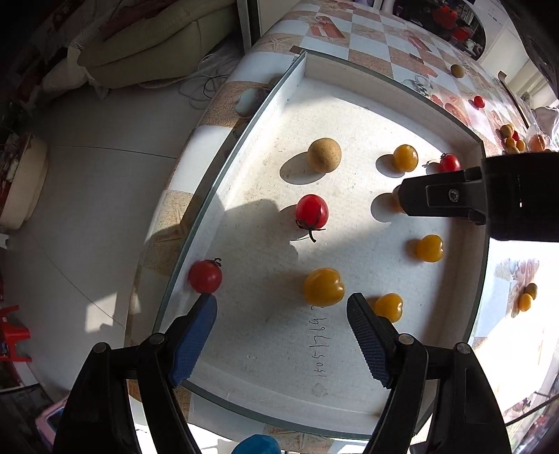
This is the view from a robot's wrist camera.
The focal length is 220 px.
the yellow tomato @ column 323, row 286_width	2.3cm
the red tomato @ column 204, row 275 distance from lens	12.9cm
